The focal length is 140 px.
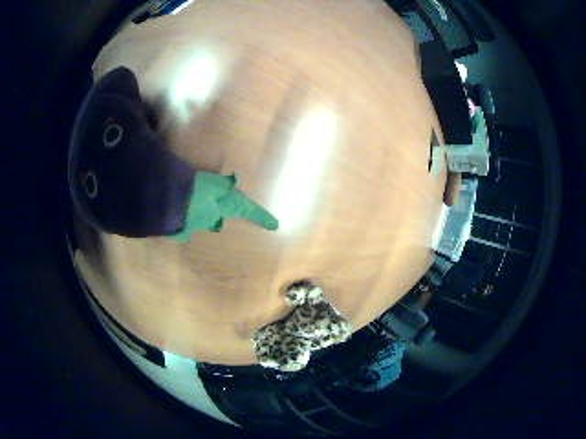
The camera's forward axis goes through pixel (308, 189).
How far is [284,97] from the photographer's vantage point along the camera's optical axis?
0.373 ft

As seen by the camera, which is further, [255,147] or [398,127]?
[398,127]

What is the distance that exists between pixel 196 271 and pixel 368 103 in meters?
0.293

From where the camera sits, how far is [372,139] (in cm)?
17.6

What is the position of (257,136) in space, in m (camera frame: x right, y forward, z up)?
(-0.043, 0.109, 0.044)

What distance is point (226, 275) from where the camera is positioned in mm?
110

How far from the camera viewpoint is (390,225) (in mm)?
235

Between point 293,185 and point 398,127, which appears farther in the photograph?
point 398,127

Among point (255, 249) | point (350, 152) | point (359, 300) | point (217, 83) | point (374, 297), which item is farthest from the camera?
point (374, 297)

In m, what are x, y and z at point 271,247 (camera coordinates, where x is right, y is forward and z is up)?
(-0.036, 0.130, -0.062)

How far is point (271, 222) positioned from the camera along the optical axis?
11.6 cm

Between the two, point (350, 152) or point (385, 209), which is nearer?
point (350, 152)

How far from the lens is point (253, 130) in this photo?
0.107 m

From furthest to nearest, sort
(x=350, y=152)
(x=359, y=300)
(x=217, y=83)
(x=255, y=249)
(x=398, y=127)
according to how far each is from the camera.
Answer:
(x=359, y=300)
(x=398, y=127)
(x=350, y=152)
(x=255, y=249)
(x=217, y=83)

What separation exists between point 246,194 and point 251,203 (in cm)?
1.4

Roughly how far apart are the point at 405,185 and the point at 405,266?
313 millimetres

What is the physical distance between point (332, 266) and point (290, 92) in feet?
0.720

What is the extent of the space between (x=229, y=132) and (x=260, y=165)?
0.039m

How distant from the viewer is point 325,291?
0.179m

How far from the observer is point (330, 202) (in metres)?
0.155

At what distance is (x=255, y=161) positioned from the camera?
11.2 cm

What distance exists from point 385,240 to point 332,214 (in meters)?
0.163

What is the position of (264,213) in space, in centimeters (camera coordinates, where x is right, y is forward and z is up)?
(-3.6, 11.1, -2.2)
